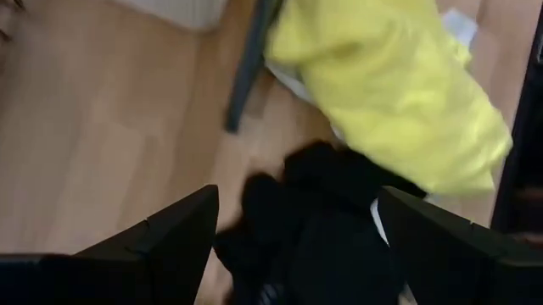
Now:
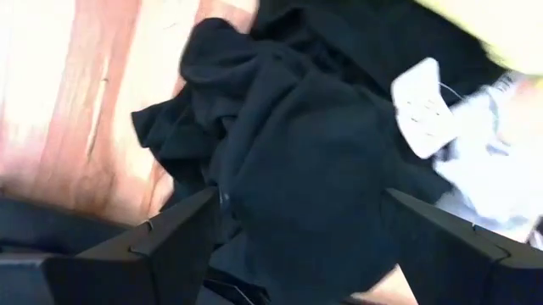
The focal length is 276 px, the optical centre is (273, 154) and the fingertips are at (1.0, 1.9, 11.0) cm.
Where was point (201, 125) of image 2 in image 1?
[259, 246]
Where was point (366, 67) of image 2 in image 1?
[354, 202]
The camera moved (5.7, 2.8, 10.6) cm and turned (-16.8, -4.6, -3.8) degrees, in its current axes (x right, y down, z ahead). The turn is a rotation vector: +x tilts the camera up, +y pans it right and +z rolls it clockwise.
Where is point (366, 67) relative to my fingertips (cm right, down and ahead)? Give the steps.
In image 1: (354, 202)
Lens distortion: small
Without the rotation = (354, 202) rotated by (16.8, 4.6, 3.8) degrees = (377, 127)
Disparity in y = 127 − 67 = 60 px
Pixels from centre = 127 − 154 = -27 px
Depth = (focal length × move down − pixels from centre × move ahead) ÷ disparity = (276 × 2.8 − (-27) × 10.6) ÷ 60 = (772.8 − (-286.2)) ÷ 60 = 1059 ÷ 60 = 17.6 cm
Right of the camera = (x − centre x) × depth ÷ focal length = (366 − 273) × 17.6 ÷ 276 = 5.9 cm
Down from the camera = (y − centre y) × depth ÷ focal length = (67 − 154) × 17.6 ÷ 276 = -5.5 cm
From the fingertips = (right, down, depth) − fingertips = (5.9, -5.5, 17.6) − (1.0, 1.9, 11.0) = (4.9, -7.4, 6.6) cm
Between the fingers? no
